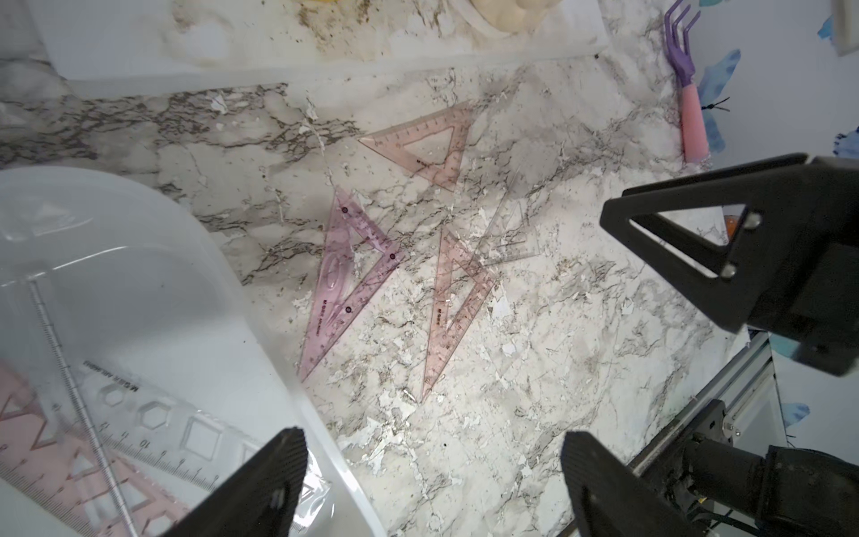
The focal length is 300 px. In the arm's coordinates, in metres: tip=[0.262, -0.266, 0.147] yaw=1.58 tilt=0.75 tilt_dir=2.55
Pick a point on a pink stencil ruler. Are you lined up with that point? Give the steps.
Pink stencil ruler: pixel (389, 142)
Spot straight below the gripper: (345, 372)
Error right in the image ≈ 0.029 m
Error up in the image ≈ 0.166 m
Image right, in the arm's axes = (cos(yaw), sin(yaw)) = (cos(1.58), sin(1.58)) = (-0.009, 1.000)
Image up, in the arm's axes = (-sin(yaw), cos(yaw)) = (-1.000, -0.009)
Move = error right × image right + error up × image up = 0.029 × (-0.009, 1.000) + 0.166 × (-1.000, -0.009) = (-0.166, 0.028) m
Goal = tip + move = (0.262, -0.266) + (-0.166, 0.028) = (0.096, -0.238) m
Distance to move = √((-0.166)² + 0.028²) = 0.168 m
Lined up (within 0.02 m)? 0.168 ≥ 0.02, so no
